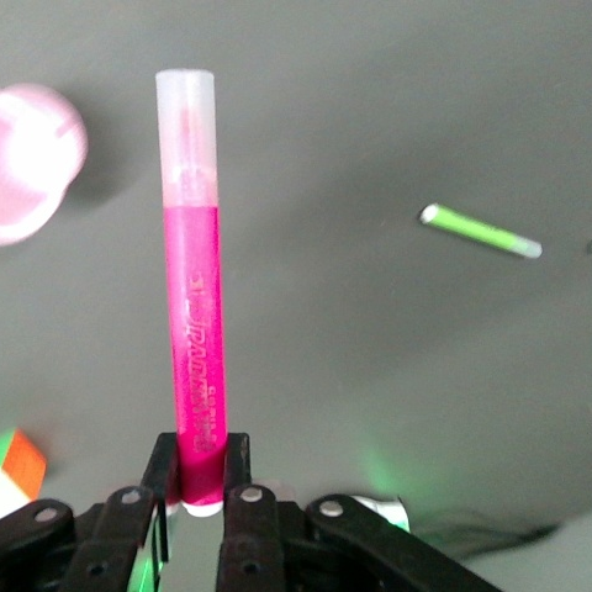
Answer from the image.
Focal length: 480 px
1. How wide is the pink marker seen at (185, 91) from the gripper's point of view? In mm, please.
Looks like 14 mm.
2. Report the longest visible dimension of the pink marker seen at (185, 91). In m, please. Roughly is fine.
Probably 0.13 m.
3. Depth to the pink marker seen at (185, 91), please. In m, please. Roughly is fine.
0.12 m from the camera.
